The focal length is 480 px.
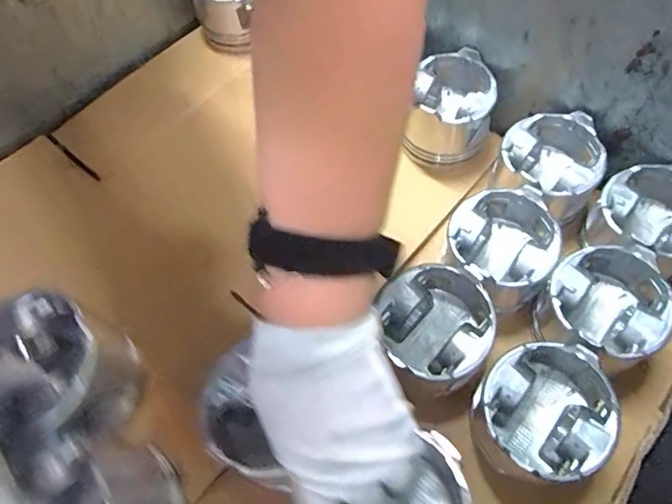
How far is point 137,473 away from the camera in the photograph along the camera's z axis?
1.010 ft

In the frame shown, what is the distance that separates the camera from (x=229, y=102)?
2.365 feet

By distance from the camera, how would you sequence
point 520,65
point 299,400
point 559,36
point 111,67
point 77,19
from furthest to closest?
1. point 111,67
2. point 77,19
3. point 520,65
4. point 559,36
5. point 299,400

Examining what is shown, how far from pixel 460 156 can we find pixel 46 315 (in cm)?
43.7

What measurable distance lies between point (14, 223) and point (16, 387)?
40.6cm

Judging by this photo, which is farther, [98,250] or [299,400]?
[98,250]

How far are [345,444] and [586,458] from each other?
0.194 m

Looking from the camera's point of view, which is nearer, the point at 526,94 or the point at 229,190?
the point at 526,94

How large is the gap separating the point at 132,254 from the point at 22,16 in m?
0.298

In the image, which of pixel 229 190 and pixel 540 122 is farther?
pixel 229 190

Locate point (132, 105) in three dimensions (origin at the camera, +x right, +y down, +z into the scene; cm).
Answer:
(-28.8, -20.9, 70.6)

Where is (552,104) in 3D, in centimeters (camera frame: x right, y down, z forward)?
(22.9, -15.6, 48.7)

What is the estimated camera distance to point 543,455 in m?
0.371

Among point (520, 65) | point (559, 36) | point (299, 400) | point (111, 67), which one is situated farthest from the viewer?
point (111, 67)

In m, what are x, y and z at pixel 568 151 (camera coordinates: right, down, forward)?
(0.255, -0.109, 0.502)

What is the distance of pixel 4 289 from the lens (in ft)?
1.985

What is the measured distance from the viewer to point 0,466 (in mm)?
268

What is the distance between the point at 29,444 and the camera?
291 millimetres

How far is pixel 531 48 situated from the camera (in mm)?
460

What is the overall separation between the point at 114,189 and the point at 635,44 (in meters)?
0.642

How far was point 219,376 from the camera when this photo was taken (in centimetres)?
34.5

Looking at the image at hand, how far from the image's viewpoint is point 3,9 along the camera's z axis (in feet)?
1.774

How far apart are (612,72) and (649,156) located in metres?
0.094
